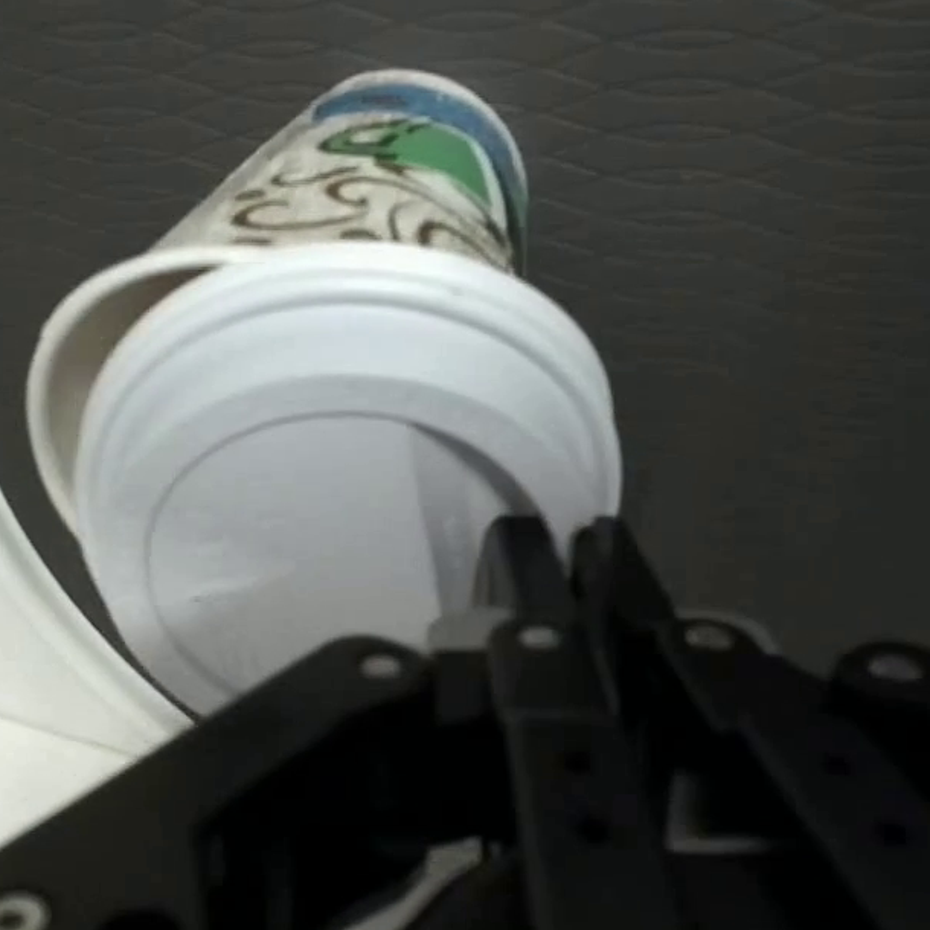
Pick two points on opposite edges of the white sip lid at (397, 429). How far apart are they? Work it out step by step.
True span ≈ 8.4 cm
Opposite edges: (78, 532), (600, 365)
Apparent span = √((600 − 78)² + (532 − 365)²) = 548 px
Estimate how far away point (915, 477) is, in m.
0.287
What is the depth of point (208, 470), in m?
0.162
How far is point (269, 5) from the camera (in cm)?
25.2
